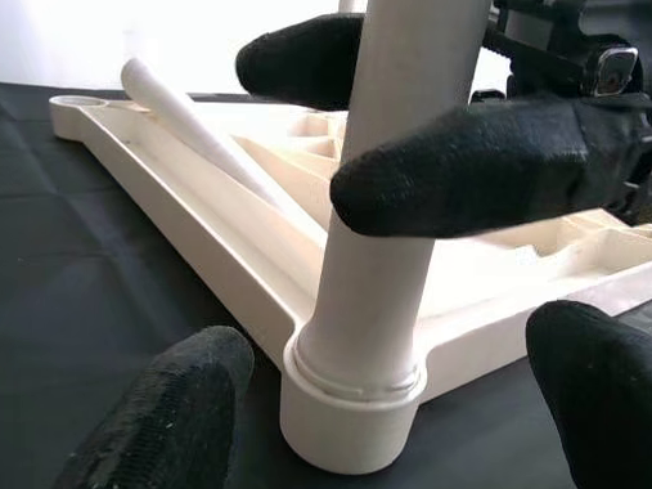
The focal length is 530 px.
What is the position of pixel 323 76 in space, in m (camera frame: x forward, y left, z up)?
(0.180, 0.001, 0.057)

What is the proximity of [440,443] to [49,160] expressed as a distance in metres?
0.40

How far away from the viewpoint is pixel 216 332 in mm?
97

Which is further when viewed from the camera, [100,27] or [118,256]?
[100,27]

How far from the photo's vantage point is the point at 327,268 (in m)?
0.17

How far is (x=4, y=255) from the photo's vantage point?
11.91 inches

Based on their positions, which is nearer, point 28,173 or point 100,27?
point 28,173

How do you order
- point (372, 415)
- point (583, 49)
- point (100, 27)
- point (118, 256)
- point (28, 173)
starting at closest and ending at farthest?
point (583, 49)
point (372, 415)
point (118, 256)
point (28, 173)
point (100, 27)

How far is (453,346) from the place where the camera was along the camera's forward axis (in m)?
0.22

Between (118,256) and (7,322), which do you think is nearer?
(7,322)

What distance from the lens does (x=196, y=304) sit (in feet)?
0.92

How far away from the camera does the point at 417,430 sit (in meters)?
0.22

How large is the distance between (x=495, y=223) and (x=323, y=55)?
9.9 cm

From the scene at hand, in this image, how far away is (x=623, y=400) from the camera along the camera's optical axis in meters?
0.07

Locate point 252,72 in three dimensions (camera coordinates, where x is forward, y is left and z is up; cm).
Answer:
(17.6, 2.4, 5.6)

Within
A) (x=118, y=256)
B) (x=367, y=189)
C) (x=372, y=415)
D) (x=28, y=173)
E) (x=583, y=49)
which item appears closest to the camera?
(x=367, y=189)

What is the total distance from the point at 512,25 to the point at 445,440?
0.16m

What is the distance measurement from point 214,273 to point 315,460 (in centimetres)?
12.2

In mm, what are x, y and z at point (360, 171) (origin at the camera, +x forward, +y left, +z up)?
(97, -6, 13)

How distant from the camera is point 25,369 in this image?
0.718ft

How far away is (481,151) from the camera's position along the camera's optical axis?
0.10 meters

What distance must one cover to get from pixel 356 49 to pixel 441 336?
121 mm

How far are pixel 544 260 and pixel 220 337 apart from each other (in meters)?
0.33
